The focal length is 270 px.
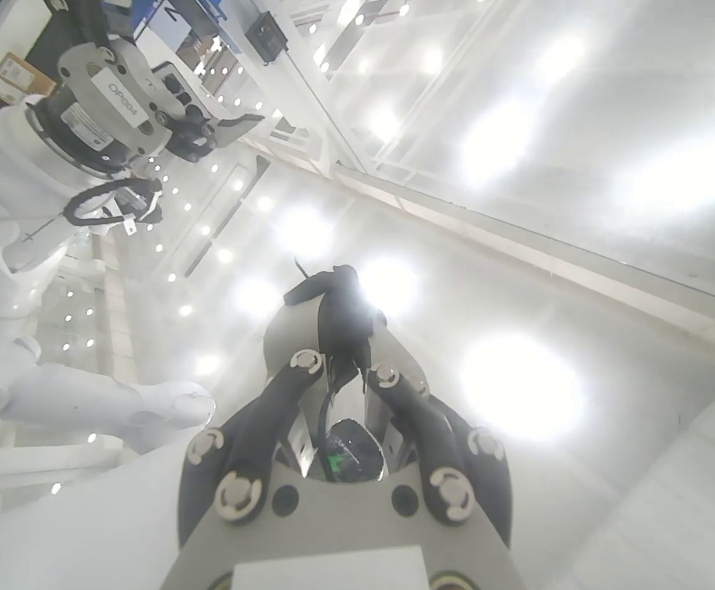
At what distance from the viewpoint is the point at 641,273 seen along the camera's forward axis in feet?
9.765

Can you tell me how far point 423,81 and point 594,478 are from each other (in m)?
6.001

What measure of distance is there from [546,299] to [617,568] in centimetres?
301.1

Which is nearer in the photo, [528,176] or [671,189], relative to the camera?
[671,189]

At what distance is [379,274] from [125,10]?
4.617 metres

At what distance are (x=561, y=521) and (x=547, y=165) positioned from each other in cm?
426.4

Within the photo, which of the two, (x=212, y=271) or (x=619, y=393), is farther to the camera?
(x=212, y=271)

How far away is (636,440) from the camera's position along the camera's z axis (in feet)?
9.864

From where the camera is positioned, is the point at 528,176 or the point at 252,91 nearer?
the point at 528,176

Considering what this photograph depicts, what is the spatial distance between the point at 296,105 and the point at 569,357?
19.080ft

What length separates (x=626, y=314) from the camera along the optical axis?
3.154 m

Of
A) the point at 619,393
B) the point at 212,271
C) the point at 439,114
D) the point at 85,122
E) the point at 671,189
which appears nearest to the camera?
the point at 85,122

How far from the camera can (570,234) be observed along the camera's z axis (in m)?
3.300

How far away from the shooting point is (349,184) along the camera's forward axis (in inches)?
209.53

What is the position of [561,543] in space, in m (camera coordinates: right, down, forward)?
(2.377, 2.915, 3.203)

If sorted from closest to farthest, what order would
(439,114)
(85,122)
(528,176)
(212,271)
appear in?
(85,122), (528,176), (439,114), (212,271)

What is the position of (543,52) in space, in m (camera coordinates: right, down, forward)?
(2.331, -3.042, 3.649)

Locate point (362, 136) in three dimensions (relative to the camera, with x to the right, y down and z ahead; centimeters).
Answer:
(7.2, -300.7, 538.1)

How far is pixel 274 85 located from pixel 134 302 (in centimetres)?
494.0

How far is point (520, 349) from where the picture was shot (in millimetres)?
3655

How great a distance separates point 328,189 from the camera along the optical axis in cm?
548.9

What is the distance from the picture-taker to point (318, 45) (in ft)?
18.064

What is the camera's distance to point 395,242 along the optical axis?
15.480ft
